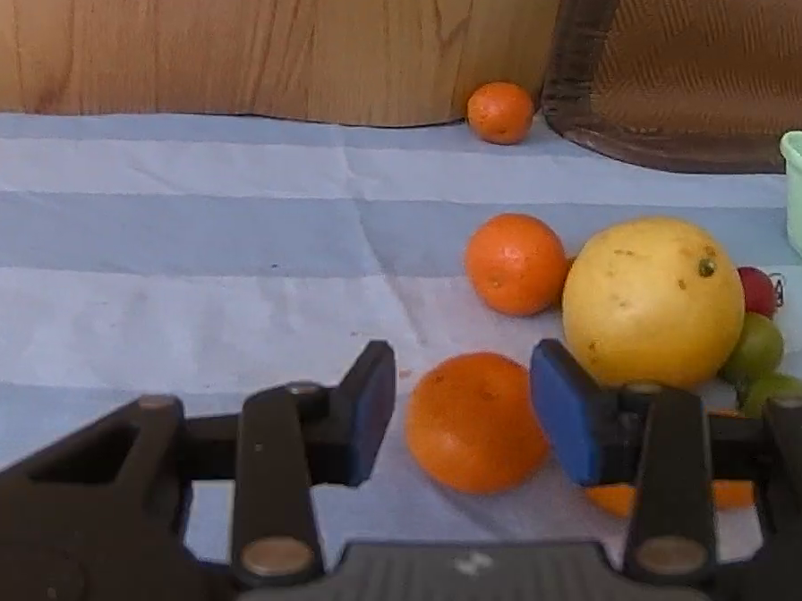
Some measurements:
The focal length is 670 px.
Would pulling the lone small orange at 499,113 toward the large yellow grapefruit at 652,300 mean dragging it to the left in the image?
no
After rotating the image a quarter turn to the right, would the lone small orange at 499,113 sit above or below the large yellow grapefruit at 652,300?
above
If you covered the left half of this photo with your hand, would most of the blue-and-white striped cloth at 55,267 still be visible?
no
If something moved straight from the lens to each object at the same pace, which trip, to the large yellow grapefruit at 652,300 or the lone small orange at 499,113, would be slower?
the lone small orange
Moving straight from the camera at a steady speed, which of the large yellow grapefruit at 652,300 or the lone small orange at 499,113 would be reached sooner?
the large yellow grapefruit
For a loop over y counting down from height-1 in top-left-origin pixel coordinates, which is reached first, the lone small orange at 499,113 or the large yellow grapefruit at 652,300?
the large yellow grapefruit
